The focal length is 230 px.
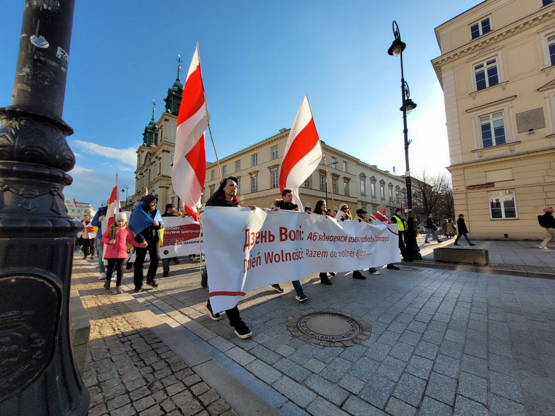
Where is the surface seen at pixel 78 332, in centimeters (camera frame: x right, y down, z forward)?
(-170, 106, 198)

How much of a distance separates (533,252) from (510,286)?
7781 mm

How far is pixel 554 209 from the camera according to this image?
13539 millimetres

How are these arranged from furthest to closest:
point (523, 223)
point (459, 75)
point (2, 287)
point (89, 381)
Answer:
point (459, 75), point (523, 223), point (89, 381), point (2, 287)

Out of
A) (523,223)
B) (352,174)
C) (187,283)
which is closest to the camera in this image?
(187,283)

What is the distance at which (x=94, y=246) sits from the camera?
42.5 ft

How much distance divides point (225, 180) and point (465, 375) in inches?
139

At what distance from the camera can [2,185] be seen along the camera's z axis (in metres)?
1.19

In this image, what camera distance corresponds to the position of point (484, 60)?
17203 mm

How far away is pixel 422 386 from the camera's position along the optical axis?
2.01 meters

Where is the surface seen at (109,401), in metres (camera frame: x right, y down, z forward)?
(-1.32, 1.52, 1.82)

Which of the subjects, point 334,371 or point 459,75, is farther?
point 459,75

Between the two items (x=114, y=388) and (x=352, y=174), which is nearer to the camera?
(x=114, y=388)

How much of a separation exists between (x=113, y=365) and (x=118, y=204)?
4931 millimetres

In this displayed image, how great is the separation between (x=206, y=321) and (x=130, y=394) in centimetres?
155

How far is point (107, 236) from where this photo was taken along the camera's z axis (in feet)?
17.3

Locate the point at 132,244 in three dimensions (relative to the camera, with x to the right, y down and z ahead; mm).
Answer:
(-3051, 762, 4859)

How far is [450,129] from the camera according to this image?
1806cm

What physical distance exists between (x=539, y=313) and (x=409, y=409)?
3496 millimetres

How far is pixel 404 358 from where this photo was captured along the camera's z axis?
7.95ft

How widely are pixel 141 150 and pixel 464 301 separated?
85.9 m

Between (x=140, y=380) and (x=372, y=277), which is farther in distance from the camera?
(x=372, y=277)

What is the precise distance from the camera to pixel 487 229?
15.8 m
